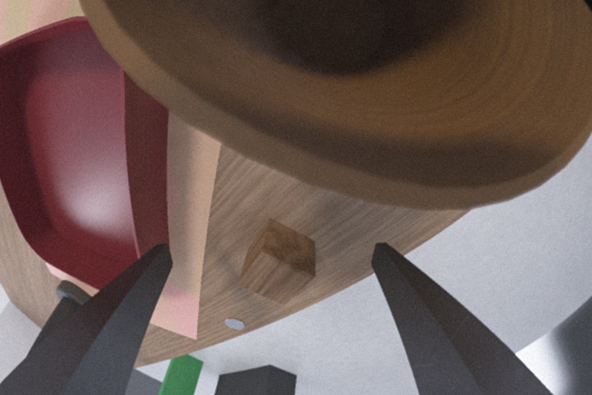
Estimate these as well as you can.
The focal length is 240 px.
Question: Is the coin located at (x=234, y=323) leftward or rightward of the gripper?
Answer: left

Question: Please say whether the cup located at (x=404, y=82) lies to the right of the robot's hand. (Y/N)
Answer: Y

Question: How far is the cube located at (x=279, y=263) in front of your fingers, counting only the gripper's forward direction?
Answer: ~0.6 cm

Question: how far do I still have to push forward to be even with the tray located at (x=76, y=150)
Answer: ~4.5 cm

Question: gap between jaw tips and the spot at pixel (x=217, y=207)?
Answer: ~5.6 cm

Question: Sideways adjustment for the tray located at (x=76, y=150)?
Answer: left: 14.5 cm

